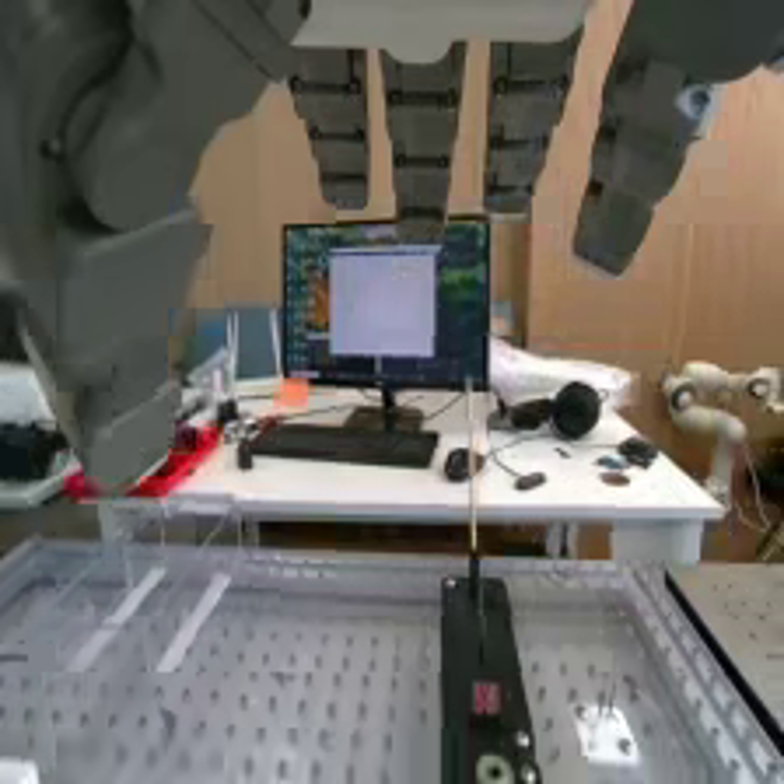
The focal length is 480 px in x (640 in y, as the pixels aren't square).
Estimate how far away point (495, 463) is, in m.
1.038
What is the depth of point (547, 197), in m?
2.563
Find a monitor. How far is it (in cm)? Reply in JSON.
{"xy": [362, 306], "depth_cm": 125.3}
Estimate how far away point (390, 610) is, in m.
0.500
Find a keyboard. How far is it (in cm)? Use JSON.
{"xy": [299, 442], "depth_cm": 112.5}
